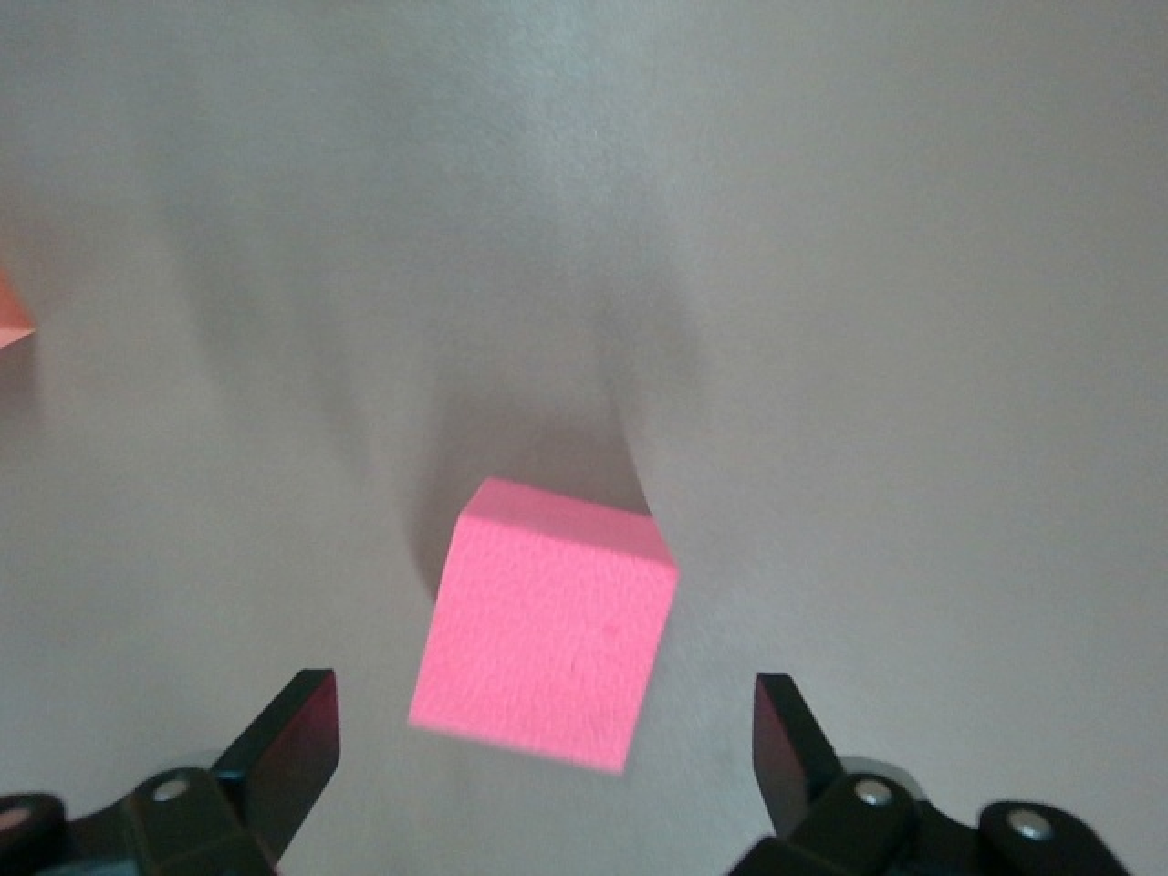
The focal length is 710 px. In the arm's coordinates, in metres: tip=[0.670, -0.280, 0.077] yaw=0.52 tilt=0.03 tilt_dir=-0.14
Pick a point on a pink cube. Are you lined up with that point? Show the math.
Pink cube: at (557, 583)
Where the gripper would land: (548, 672)
Error right in the picture ≈ 0.004 m
Error up in the picture ≈ 0.024 m
Picture right, in the arm's axes = (cos(yaw), sin(yaw)) = (cos(0.52), sin(0.52)) = (0.868, 0.497)
Picture up, in the arm's axes = (-sin(yaw), cos(yaw)) = (-0.497, 0.868)
Move = error right × picture right + error up × picture up = 0.004 × (0.868, 0.497) + 0.024 × (-0.497, 0.868) = (-0.008, 0.023) m
Target = tip + move = (0.670, -0.280) + (-0.008, 0.023) = (0.662, -0.257) m
Distance to move = √((-0.008)² + 0.023²) = 0.024 m
Lined up (within 0.02 m)? 0.024 ≥ 0.02, so no
